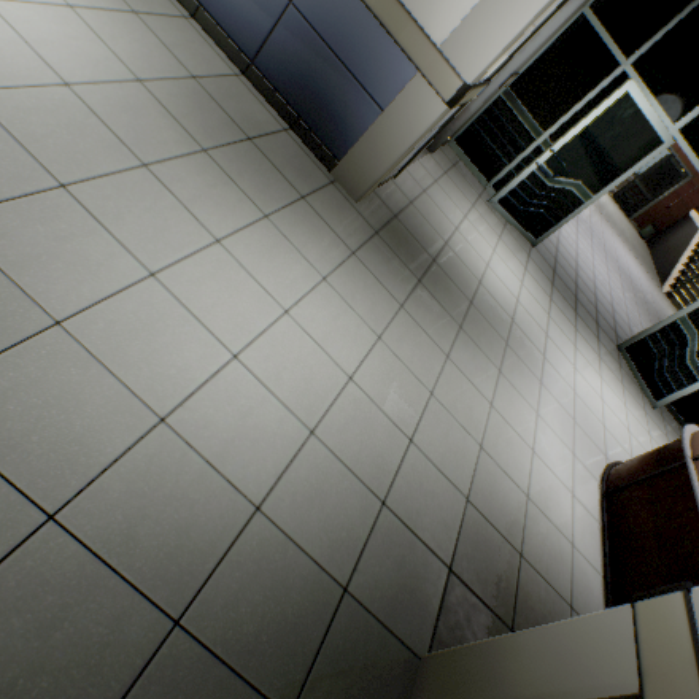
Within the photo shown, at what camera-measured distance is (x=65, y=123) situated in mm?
2468

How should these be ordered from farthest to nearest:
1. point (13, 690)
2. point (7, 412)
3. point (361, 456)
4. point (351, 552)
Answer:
point (361, 456)
point (351, 552)
point (7, 412)
point (13, 690)

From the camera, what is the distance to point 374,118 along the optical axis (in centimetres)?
368

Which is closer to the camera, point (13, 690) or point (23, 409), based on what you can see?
point (13, 690)

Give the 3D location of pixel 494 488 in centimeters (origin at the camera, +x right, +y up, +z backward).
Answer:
(94, -89, -317)

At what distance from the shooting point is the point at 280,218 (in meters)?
3.20

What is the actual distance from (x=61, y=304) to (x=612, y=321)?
7.84 meters

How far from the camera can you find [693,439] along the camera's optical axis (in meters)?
3.92

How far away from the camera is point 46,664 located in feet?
4.50

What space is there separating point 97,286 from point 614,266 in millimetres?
10902

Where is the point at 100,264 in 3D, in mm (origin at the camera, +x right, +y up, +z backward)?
(-1007, 343, -2167)

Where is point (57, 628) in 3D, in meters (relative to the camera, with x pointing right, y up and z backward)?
(-0.79, -0.77, -1.43)

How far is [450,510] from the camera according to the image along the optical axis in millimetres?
2766

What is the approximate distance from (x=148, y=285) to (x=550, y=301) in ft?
16.8

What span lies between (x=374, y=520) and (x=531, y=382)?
103 inches

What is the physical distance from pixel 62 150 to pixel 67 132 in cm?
13

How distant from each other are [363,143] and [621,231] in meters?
13.7

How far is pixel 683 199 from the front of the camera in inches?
664

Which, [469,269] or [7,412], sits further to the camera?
[469,269]

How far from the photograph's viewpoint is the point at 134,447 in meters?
1.84

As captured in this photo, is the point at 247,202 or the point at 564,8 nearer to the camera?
the point at 247,202

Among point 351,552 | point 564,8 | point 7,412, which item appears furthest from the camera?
point 564,8

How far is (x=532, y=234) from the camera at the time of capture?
6.77 meters
